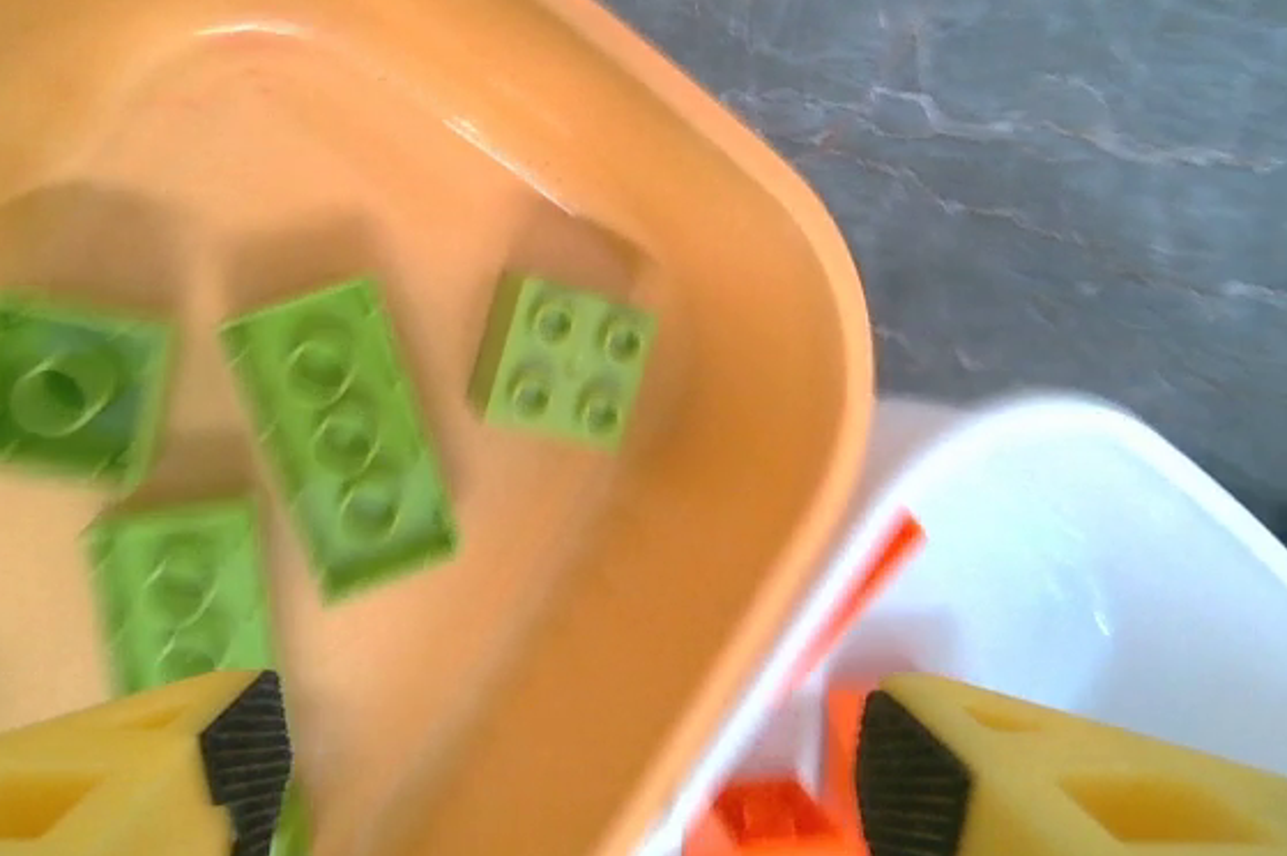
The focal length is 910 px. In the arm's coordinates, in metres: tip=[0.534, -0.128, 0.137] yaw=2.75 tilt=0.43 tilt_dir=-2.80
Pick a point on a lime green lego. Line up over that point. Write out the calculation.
Lime green lego: pixel (318, 364)
Spot straight below the gripper: (413, 465)
Offset right in the image ~ -0.018 m
Offset up in the image ~ 0.023 m
Image right, in the arm's axes = (cos(yaw), sin(yaw)) = (cos(2.75), sin(2.75)) = (-0.924, 0.382)
Image up, in the arm's axes = (-sin(yaw), cos(yaw)) = (-0.382, -0.924)
Move = offset right * image right + offset up * image up = -0.018 * (-0.924, 0.382) + 0.023 * (-0.382, -0.924) = (0.008, -0.028) m
Target = tip + move = (0.534, -0.128) + (0.008, -0.028) = (0.542, -0.156) m
Length of the move = sqrt(0.008**2 + (-0.028)**2) = 0.029 m
Lined up to begin with (within 0.02 m)? 0.029 >= 0.02, so no
